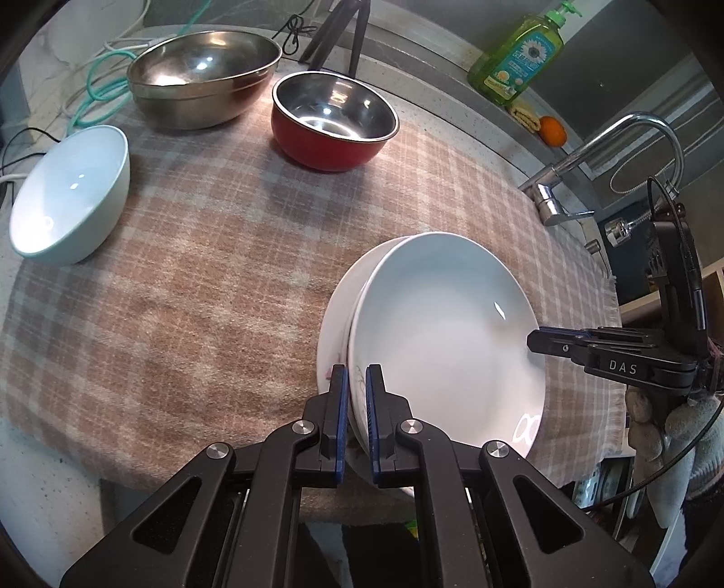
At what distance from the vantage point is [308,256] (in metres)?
0.202

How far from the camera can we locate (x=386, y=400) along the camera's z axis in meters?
0.093

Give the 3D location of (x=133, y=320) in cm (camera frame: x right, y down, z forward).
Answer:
(-14.9, 1.3, 14.1)

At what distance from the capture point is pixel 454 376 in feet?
0.587

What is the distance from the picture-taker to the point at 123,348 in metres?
0.134

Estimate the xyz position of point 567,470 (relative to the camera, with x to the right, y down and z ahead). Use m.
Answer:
(0.307, 0.246, 0.260)

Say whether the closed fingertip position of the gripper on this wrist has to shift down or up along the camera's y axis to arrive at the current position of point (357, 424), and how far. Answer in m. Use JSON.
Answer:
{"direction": "down", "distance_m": 0.018}

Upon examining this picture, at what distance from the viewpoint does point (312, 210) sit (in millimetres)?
213

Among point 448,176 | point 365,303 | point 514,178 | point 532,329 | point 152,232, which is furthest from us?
point 514,178

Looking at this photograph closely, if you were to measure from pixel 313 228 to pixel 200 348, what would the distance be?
12.2 centimetres

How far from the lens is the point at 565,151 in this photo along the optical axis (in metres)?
0.486

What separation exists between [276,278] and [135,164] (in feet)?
0.571

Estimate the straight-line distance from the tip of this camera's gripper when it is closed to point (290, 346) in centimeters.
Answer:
6.5

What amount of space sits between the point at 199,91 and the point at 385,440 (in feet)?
0.778

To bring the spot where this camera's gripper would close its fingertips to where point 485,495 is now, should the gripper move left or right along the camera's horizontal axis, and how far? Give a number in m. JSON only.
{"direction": "right", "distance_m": 0.036}

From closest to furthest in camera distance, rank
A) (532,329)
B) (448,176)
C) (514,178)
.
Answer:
(532,329) < (448,176) < (514,178)

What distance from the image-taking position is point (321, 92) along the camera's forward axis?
0.210 m

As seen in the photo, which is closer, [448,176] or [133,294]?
[133,294]

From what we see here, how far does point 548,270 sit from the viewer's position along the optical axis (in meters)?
0.333

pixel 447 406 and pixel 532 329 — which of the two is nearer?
pixel 447 406

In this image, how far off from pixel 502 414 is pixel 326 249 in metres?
0.188

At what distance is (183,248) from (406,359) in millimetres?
169

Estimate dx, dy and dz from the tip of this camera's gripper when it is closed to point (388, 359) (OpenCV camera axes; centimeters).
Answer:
(1.8, -0.1, 2.7)

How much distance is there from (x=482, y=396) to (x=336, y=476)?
15.6cm

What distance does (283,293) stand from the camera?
188 millimetres

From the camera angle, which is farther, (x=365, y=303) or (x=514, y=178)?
(x=514, y=178)

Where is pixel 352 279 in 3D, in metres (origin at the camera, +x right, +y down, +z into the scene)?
(-0.003, -0.012, 0.159)
